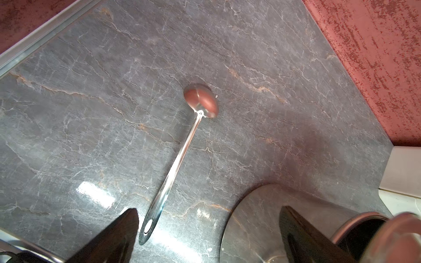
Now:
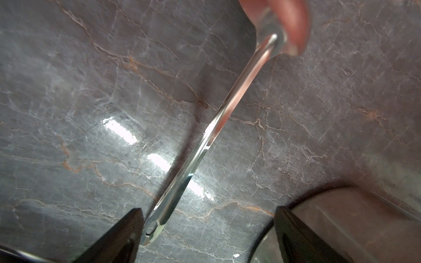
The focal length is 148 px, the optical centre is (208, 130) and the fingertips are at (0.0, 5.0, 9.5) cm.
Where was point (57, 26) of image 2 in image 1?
[110, 114]
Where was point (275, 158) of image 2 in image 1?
[221, 169]
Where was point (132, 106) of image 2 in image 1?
[141, 146]
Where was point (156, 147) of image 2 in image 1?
[152, 168]
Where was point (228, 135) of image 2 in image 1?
[192, 158]
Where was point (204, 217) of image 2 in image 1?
[183, 216]
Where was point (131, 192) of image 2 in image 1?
[136, 199]
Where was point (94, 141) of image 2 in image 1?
[118, 167]
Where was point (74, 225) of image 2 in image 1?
[97, 228]
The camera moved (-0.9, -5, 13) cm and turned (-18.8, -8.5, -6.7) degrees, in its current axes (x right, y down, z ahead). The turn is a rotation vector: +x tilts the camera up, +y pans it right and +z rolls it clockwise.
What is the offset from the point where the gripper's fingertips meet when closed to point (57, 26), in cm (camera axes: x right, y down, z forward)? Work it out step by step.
In image 1: (110, 114)
Lens distortion: small
With the camera's turn undone = (110, 114) rotated by (18.8, 8.5, 6.7) degrees = (136, 54)
Parallax in x = 136 − 57 = 79 px
Pixels from centre = 136 − 208 = -72 px
Depth = (focal length × move right − pixels from centre × move ahead) ÷ parallax = (148 × (-0.9) − (-72) × 13) ÷ 79 = (-133.2 − (-936)) ÷ 79 = 802.8 ÷ 79 = 10.2 cm
Right of the camera ≈ -10.4 cm
Down from the camera ≈ -6.8 cm
Offset = (right, down, depth) − fingertips = (-10.4, -6.8, 10.2) − (0.0, 5.0, 9.5) = (-10.4, -11.8, 0.7) cm
Between the fingers? no
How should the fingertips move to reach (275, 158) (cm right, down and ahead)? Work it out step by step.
In image 1: (221, 169)
Lens distortion: small
With the camera's turn undone = (221, 169) rotated by (18.8, 8.5, 6.7) degrees = (241, 122)
Parallax in y = 122 − 158 = -36 px
Pixels from centre = 122 − 130 = -8 px
Depth = (focal length × move down − pixels from centre × move ahead) ÷ parallax = (148 × (-5) − (-8) × 13) ÷ (-36) = (-740 − (-104)) ÷ (-36) = -636 ÷ (-36) = 17.7 cm
Right of the camera ≈ 8.0 cm
Down from the camera ≈ 3.1 cm
Offset = (right, down, depth) − fingertips = (8.0, 3.1, 17.7) − (0.0, 5.0, 9.5) = (8.0, -1.9, 8.2) cm
Between the fingers? no
